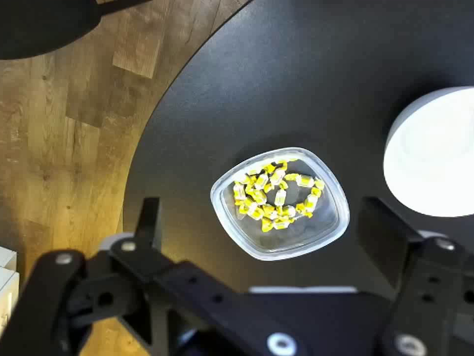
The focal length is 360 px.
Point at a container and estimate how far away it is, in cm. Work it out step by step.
Location: (309, 234)
Endpoints: (224, 229), (336, 180)
Span in pixels = √((336 - 224)² + (229 - 180)²) = 122 px
Actual span ≈ 18.3 cm
Distance = focal length × actual span / span in pixels = 360 × 18.3 / 122 = 54.0 cm
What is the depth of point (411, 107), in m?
0.44
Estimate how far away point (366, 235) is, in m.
0.15
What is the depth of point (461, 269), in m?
0.10
